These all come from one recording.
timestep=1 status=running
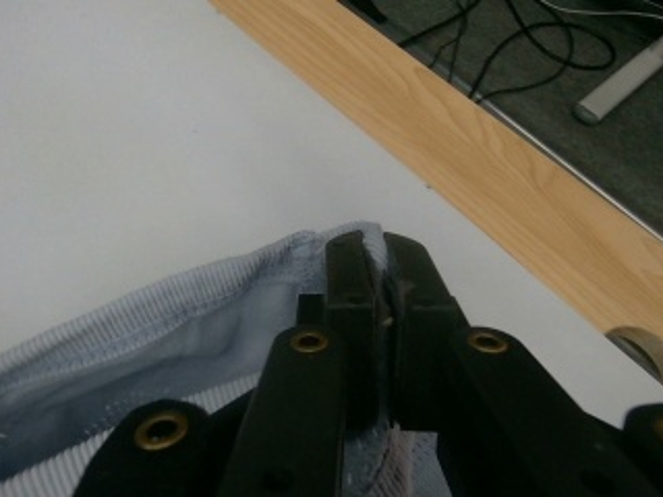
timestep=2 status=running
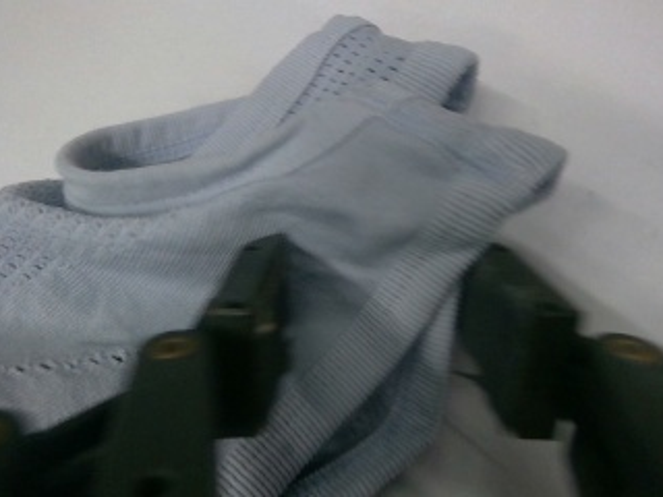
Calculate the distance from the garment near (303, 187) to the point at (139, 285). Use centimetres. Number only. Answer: 4.8
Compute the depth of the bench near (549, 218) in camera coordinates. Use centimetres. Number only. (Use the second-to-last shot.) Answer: 29.0
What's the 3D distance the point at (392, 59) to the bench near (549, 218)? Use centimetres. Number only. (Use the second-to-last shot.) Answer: 16.5
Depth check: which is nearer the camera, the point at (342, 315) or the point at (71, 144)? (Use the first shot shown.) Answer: point at (342, 315)
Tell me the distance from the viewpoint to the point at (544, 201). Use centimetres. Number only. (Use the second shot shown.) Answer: 12.4
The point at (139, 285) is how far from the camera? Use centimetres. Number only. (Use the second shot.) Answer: 10.8
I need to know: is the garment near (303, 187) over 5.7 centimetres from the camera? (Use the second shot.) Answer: Yep.
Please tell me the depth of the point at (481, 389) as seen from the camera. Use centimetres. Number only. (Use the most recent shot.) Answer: 9.1
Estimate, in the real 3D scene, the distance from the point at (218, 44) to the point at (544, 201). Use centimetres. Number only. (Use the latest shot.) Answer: 12.3
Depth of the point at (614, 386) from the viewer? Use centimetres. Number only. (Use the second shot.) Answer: 6.1
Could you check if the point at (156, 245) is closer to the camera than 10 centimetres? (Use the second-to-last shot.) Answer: Nope.
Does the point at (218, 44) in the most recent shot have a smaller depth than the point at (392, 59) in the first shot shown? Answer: Yep.
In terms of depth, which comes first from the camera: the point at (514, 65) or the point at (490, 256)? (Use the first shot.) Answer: point at (490, 256)
